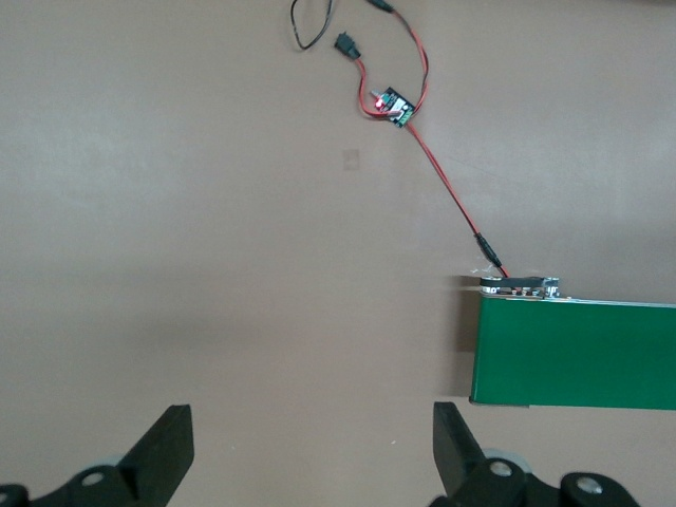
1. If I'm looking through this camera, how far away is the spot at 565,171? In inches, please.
About 23.6 inches.
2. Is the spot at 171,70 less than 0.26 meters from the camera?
no
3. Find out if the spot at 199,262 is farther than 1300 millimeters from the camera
no
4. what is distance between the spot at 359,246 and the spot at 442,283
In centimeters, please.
Roughly 13.6 centimeters in a straight line.
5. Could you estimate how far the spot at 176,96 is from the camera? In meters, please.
The depth is 0.569 meters.
